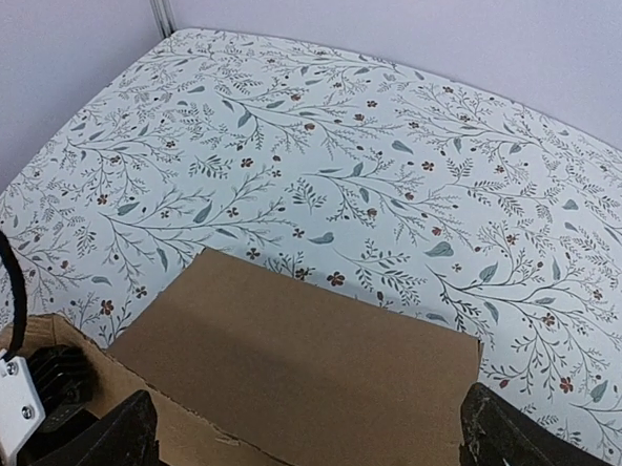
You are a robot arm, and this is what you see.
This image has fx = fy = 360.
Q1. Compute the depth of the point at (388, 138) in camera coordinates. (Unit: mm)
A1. about 474 millimetres

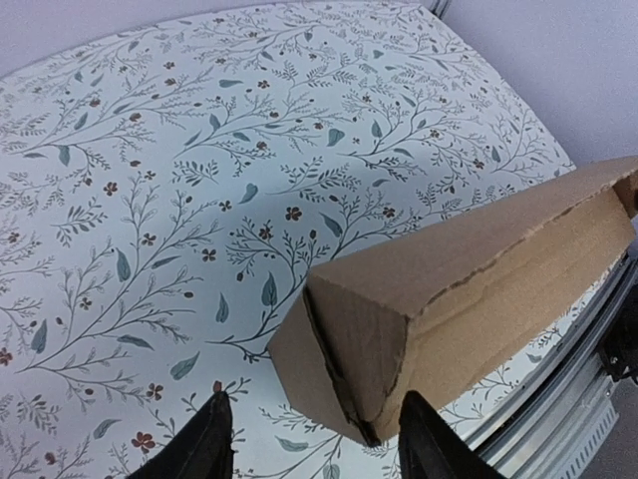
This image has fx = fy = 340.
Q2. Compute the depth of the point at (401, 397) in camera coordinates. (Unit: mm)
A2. about 95 millimetres

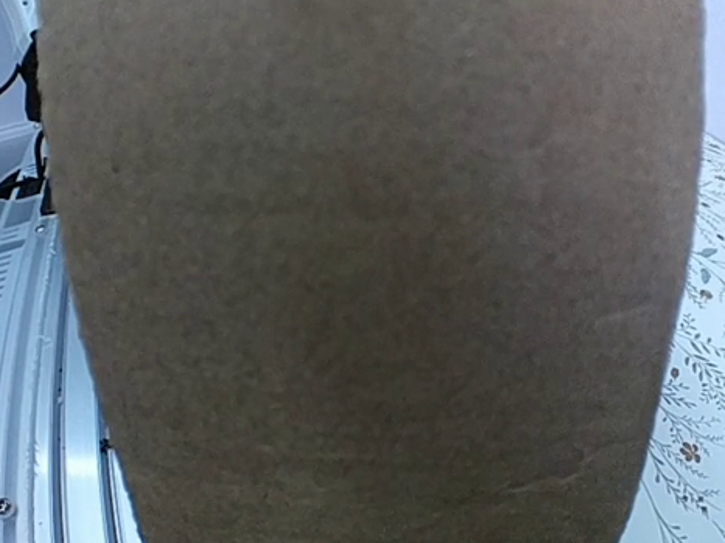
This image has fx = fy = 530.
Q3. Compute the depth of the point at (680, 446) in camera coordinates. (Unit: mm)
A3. about 254 millimetres

